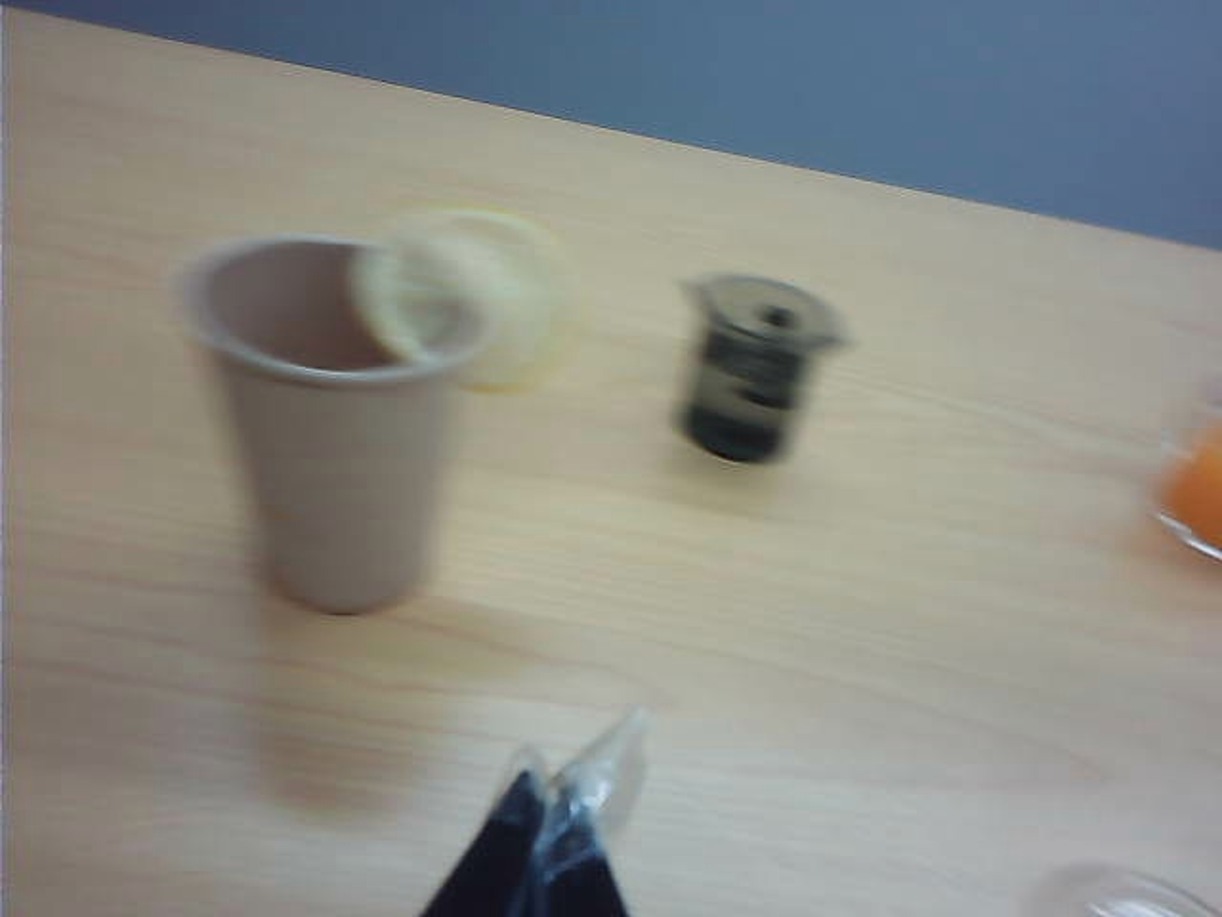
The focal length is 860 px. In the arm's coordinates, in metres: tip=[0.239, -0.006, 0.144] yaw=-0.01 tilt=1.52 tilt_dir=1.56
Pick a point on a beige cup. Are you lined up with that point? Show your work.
Beige cup: pixel (335, 430)
Where the gripper would land if it went straight down: below the image
Offset right in the image ≈ -0.060 m
Offset up in the image ≈ 0.122 m
Image right, in the arm's axes = (cos(yaw), sin(yaw)) = (cos(-0.01), sin(-0.01)) = (1.000, -0.010)
Image up, in the arm's axes = (-sin(yaw), cos(yaw)) = (0.010, 1.000)
Move = offset right × image right + offset up × image up = -0.060 × (1.000, -0.010) + 0.122 × (0.010, 1.000) = (-0.059, 0.123) m
Goal = tip + move = (0.239, -0.006) + (-0.059, 0.123) = (0.180, 0.117) m
Length of the move = √((-0.059)² + 0.123²) = 0.136 m
Lined up (within 0.02 m)? 0.136 ≥ 0.02, so no
